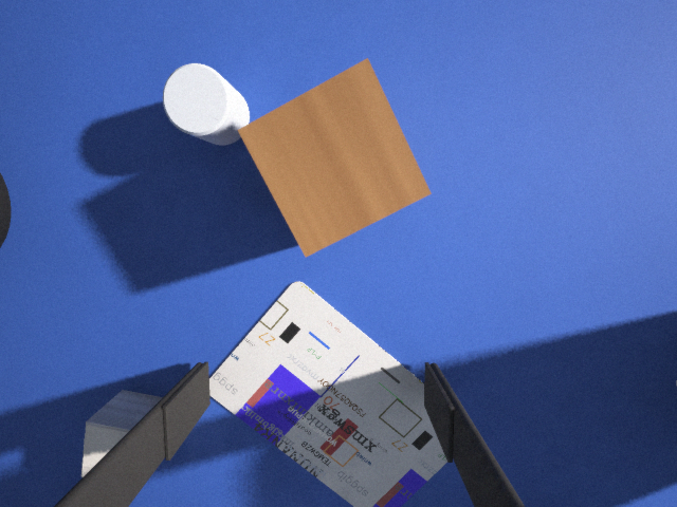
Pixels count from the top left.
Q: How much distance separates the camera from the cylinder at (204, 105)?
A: 9.6 cm
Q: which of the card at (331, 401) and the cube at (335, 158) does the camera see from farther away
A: the card
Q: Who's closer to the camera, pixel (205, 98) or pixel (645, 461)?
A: pixel (205, 98)
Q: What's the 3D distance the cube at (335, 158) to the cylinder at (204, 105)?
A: 4.0 cm
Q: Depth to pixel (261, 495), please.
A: 13.8 cm
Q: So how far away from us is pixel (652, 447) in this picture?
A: 13.1 cm
